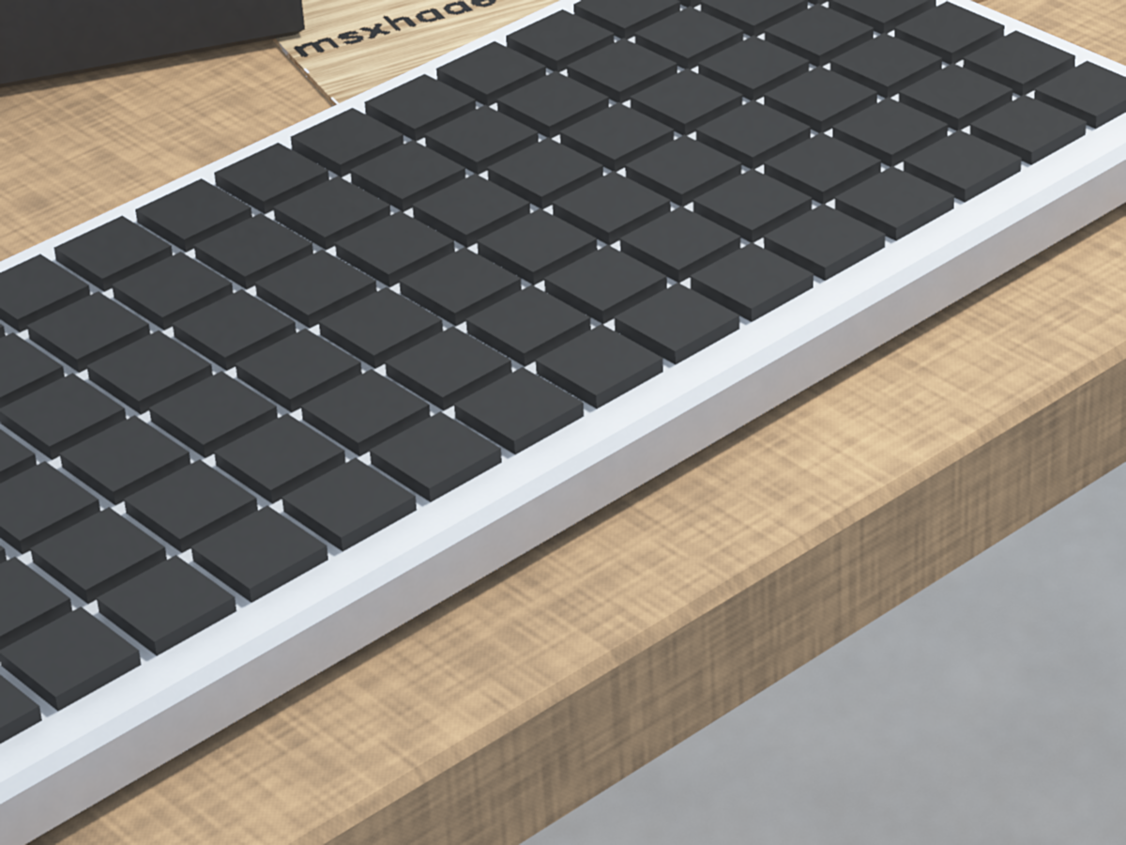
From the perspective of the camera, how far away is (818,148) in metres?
0.624

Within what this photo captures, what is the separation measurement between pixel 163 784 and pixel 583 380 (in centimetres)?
10.8

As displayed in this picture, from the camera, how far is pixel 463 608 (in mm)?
541

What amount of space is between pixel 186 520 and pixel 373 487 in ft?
0.104

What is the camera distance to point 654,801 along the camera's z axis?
149.0 centimetres

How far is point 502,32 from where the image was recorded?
2.218 ft

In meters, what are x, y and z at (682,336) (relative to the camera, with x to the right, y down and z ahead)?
(0.021, -0.015, 0.572)

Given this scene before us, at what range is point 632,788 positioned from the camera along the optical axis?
1498 millimetres

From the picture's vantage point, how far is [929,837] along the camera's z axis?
146.0 centimetres

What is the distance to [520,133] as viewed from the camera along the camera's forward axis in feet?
2.082

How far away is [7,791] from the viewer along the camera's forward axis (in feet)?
1.599

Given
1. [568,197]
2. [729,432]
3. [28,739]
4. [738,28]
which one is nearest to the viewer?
[28,739]

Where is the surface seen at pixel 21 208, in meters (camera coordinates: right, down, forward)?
(-0.111, -0.044, 0.657)

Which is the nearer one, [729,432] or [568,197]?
[729,432]

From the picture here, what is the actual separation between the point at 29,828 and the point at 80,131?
0.227 metres

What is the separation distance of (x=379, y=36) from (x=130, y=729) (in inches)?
9.77

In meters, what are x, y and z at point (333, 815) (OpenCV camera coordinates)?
(-0.036, 0.061, 0.500)

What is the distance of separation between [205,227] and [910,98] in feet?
0.468

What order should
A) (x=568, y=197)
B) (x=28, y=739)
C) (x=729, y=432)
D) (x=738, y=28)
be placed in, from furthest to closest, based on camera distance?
(x=738, y=28) → (x=568, y=197) → (x=729, y=432) → (x=28, y=739)

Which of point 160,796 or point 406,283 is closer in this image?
point 160,796

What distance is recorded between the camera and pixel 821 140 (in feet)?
2.055

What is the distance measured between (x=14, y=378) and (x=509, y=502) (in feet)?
0.317

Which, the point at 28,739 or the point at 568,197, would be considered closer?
the point at 28,739
